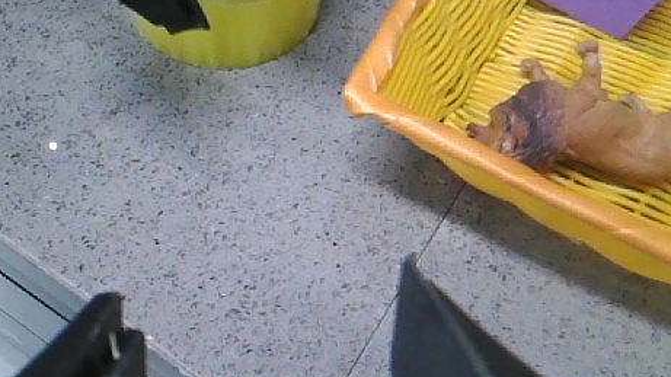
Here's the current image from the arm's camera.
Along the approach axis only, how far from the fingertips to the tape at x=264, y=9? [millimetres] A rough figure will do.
252mm

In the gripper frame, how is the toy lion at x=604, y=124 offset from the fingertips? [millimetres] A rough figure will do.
Right 150mm; down 32mm; forward 201mm

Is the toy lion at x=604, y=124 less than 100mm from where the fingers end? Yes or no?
No

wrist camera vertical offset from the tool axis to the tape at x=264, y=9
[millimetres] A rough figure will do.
Up 9mm

